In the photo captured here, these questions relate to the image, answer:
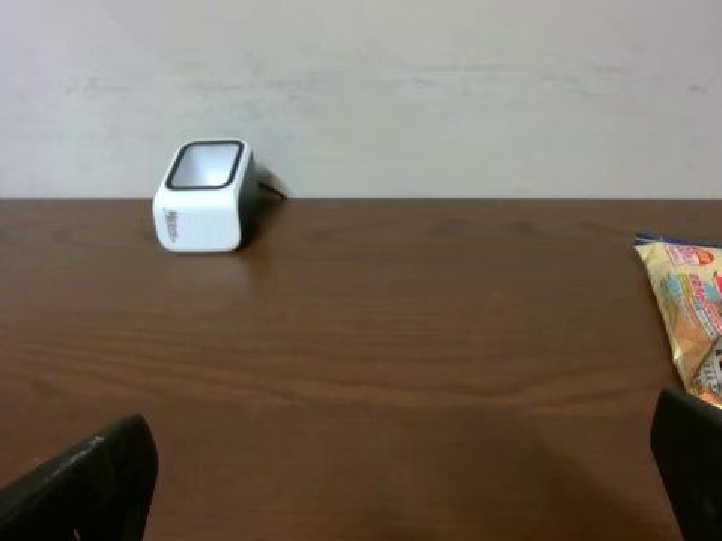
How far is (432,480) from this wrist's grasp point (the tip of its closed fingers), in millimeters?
201

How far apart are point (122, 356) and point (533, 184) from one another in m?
0.469

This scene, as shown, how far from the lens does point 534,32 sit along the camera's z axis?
1.622 ft

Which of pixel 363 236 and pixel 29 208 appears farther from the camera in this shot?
pixel 29 208

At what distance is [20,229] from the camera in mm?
606

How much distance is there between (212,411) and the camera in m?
0.332

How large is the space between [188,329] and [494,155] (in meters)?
0.385

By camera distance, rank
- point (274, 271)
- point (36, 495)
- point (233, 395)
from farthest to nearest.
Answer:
1. point (274, 271)
2. point (233, 395)
3. point (36, 495)

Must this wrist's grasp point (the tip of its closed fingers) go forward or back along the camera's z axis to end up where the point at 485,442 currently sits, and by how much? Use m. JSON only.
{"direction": "forward", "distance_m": 0.198}

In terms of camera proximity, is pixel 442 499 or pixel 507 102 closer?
pixel 442 499

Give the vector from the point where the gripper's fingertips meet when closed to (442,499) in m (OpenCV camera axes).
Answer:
(0.039, 0.090, 0.168)

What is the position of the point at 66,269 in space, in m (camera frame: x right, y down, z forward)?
(-0.299, -0.001, 0.513)

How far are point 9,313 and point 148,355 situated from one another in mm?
164

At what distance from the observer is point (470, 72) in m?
0.525

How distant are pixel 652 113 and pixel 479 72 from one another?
196 millimetres

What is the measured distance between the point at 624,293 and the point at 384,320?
0.211 m

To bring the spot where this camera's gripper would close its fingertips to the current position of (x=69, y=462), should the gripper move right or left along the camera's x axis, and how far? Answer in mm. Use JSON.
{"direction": "left", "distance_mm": 48}

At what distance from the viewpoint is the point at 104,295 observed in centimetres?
46.5

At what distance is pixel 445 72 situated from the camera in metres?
0.529

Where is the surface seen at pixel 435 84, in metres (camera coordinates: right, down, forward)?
(0.084, -0.207, 0.538)

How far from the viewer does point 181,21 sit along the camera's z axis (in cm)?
54.7

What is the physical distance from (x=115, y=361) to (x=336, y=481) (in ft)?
0.686

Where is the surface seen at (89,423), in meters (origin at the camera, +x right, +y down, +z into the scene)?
(-0.178, 0.101, 0.331)

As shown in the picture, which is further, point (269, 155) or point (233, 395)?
point (269, 155)

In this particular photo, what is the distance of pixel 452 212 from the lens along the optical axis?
57.3 centimetres

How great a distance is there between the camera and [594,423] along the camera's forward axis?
29.7cm

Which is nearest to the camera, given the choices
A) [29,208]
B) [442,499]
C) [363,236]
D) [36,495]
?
[36,495]
